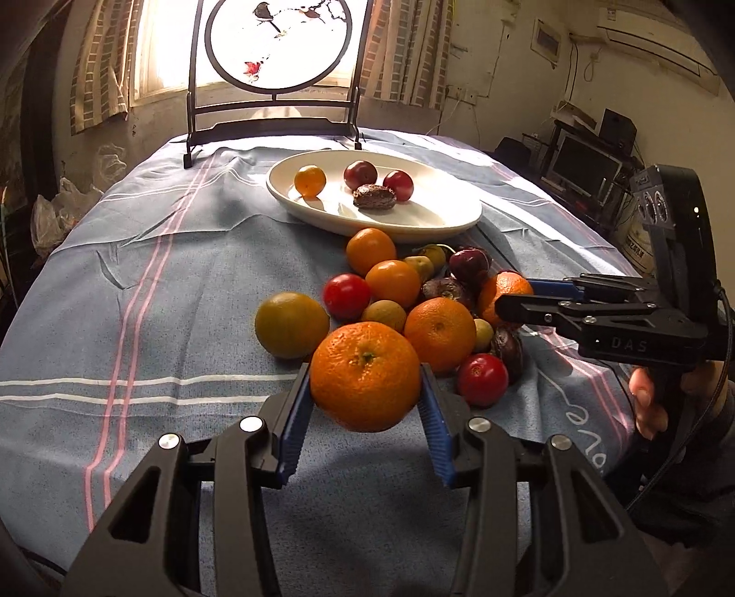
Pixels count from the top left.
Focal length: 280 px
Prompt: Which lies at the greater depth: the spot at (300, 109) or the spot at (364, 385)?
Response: The spot at (300, 109).

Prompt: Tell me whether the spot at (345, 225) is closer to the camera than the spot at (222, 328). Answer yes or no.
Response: No.

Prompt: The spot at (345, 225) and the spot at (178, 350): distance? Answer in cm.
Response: 15.8 cm.

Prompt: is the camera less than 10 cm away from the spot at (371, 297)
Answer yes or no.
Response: No.

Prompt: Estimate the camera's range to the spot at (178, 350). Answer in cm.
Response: 14.6 cm.

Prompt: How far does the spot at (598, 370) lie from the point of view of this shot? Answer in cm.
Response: 16.0 cm.

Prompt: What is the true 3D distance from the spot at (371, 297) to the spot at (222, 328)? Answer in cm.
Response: 10.1 cm.

